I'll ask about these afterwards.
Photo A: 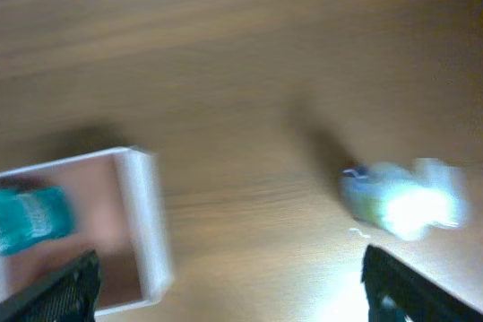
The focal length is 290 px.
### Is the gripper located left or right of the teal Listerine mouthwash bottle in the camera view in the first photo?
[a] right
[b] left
[a]

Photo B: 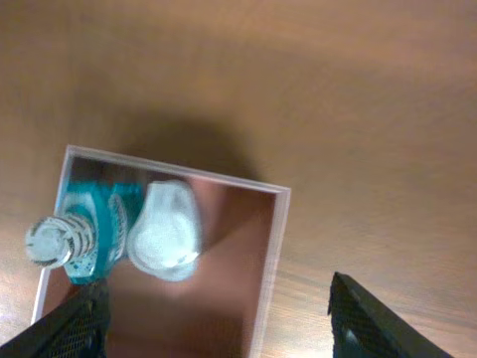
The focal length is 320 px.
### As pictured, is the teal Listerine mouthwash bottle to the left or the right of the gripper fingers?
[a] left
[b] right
[a]

